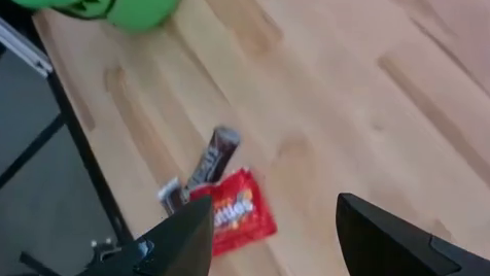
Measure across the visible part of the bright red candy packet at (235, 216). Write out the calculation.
True size ≈ 6.4 cm
Opposite edges: (221, 182), (246, 243)
Apparent size = √((246 − 221)² + (243 − 182)²) = 66 px
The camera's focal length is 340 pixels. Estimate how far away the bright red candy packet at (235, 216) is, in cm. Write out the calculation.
Depth = focal length × true size / apparent size = 340 × 6.4 / 66 = 33.0 cm
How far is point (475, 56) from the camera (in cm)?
26.3
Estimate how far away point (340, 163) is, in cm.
29.9
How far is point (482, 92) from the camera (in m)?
0.259
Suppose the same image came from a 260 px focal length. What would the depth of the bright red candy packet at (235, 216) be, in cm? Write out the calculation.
Depth = focal length × true size / apparent size = 260 × 6.4 / 66 = 25.2 cm
